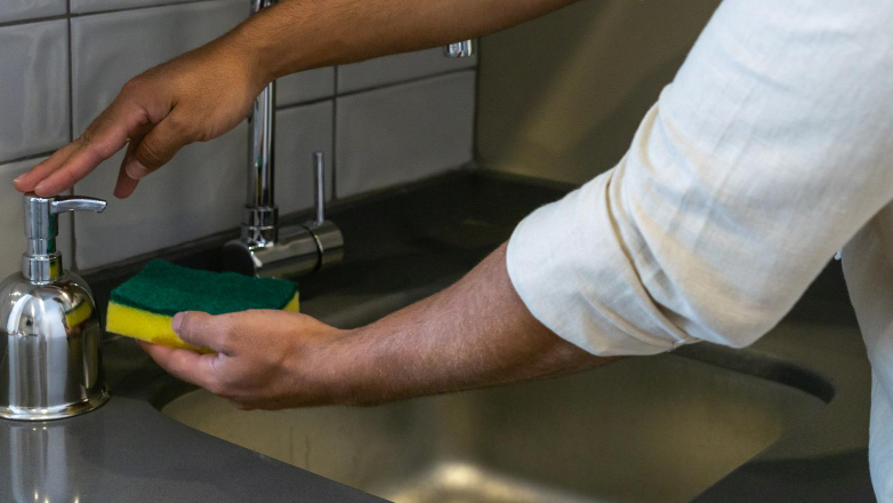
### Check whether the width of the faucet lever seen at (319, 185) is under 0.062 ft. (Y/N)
Y.

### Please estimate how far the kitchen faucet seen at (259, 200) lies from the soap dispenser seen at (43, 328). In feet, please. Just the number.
1

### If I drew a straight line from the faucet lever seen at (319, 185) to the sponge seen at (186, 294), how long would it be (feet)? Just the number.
1

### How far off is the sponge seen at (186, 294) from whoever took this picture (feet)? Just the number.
4

